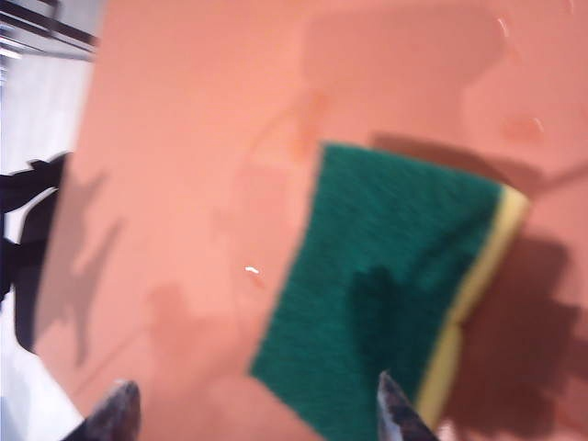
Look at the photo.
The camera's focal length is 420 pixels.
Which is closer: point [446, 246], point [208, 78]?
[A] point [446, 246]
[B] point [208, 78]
[A] point [446, 246]
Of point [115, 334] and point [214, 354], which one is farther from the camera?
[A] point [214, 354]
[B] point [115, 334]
[B] point [115, 334]
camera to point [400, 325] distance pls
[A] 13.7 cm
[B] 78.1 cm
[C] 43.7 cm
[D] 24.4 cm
[A] 13.7 cm
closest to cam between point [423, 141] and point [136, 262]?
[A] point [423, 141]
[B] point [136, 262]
[A] point [423, 141]
